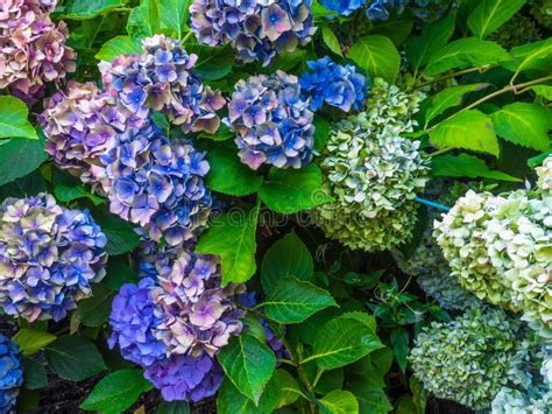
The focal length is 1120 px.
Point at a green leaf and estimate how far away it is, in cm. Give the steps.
Location: (466, 168)
Edge pixels: (431, 162), (521, 180)
Size in the image = √((521 - 431)² + (180 - 162)²) = 92 px
Real size ≈ 12.5 cm
Depth = focal length · real size / size in the image = 1120 · 12.5 / 92 = 152.2 cm
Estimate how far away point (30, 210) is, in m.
1.434
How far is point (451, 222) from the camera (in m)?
1.363
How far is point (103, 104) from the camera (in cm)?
144.4
